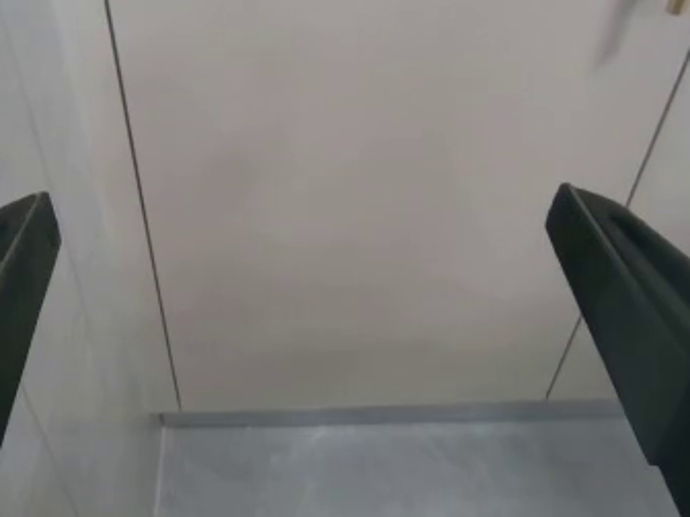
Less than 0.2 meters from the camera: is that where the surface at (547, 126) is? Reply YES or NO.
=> NO.
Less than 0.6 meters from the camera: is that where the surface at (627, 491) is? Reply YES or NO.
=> NO.
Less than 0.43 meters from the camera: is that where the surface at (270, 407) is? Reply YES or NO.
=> NO.
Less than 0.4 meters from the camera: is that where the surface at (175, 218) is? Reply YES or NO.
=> NO.
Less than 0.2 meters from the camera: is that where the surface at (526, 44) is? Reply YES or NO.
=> NO.
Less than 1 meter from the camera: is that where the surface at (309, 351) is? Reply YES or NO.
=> YES.
